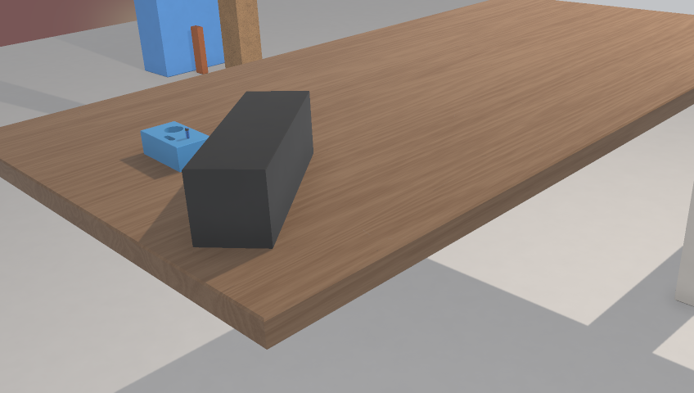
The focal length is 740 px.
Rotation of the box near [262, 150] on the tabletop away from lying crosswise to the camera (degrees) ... 83
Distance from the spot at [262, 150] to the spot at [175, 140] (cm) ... 21.8
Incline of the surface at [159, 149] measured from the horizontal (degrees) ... 90
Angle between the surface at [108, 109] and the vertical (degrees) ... 90
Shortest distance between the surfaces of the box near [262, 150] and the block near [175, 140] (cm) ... 4.0
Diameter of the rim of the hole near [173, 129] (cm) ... 2.4
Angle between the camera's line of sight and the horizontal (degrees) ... 25
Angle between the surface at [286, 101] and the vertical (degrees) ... 90
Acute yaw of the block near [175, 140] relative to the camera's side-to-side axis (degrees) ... 48
